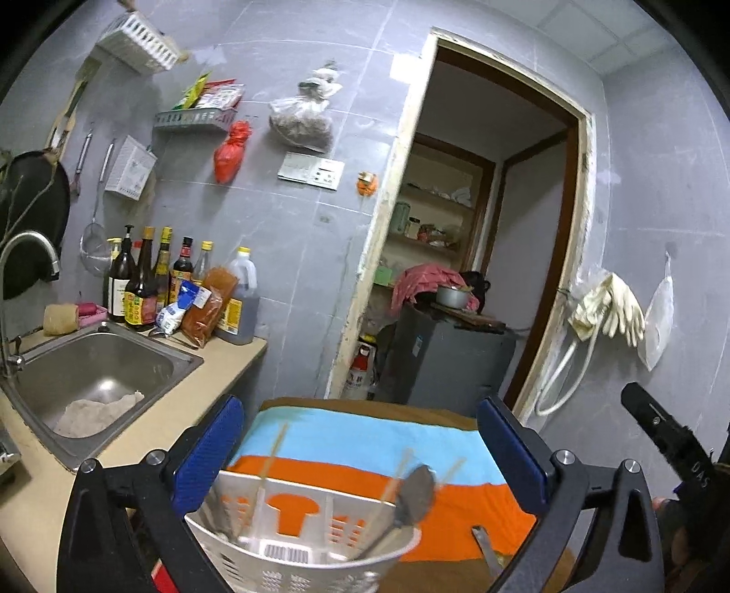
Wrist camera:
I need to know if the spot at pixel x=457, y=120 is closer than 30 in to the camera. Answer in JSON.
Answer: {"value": false}
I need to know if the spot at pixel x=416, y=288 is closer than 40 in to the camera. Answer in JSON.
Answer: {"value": false}
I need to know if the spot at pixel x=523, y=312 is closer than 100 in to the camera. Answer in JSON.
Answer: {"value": true}
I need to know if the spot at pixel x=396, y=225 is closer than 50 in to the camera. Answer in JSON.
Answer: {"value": false}
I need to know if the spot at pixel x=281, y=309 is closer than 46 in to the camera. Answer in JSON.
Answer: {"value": true}
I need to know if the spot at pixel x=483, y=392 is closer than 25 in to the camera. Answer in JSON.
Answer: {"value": false}
